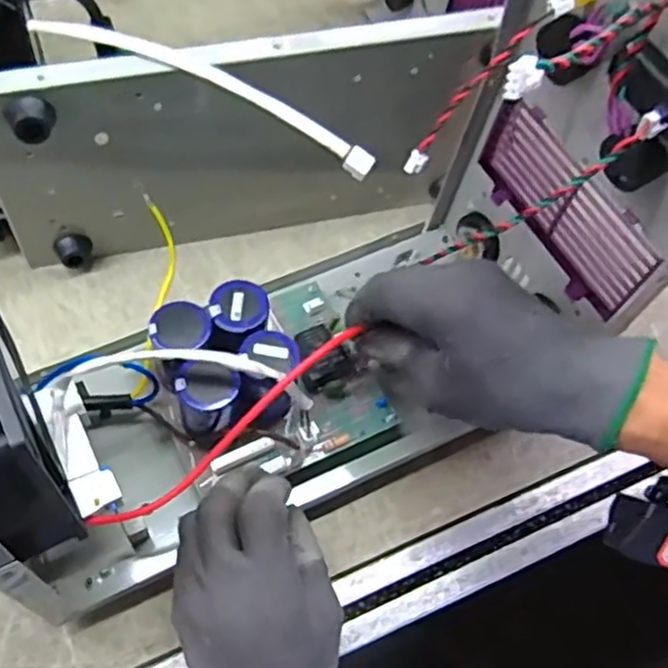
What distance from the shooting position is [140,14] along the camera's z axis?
62.1 centimetres

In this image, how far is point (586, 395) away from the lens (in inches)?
13.16

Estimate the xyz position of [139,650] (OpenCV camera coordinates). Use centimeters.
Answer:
(-11.3, 18.3, 36.4)

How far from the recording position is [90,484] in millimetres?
340

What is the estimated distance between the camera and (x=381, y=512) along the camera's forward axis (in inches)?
16.69

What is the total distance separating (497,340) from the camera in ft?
1.100

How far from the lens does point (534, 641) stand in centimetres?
118.4

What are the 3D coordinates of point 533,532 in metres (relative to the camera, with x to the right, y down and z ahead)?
(0.123, 0.131, 0.444)

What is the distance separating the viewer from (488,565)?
0.420 metres

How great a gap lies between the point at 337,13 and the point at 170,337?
41.1 cm

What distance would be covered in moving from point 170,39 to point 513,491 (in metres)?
0.469

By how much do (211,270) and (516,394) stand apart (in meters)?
0.247

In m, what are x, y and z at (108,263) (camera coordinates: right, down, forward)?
(-0.168, -0.047, 0.494)

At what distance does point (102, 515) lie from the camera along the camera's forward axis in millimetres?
343

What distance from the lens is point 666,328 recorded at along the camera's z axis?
52.9 cm
